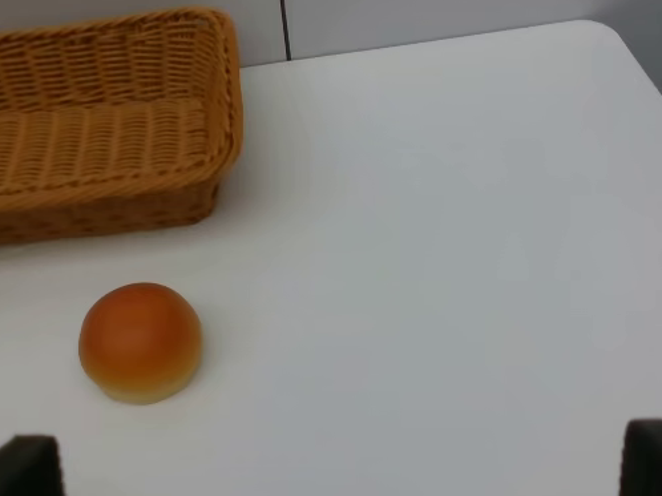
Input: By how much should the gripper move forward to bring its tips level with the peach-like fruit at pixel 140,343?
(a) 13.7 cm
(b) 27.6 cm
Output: (b)
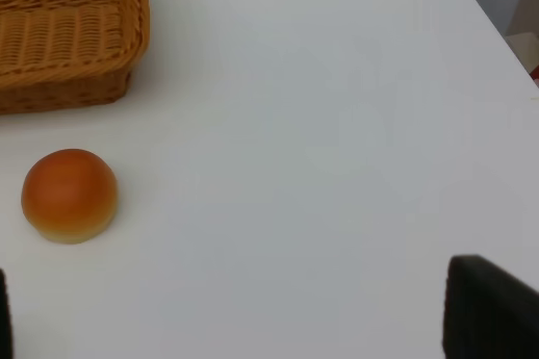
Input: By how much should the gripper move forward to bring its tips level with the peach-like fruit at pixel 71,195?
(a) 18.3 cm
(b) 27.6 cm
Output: (b)
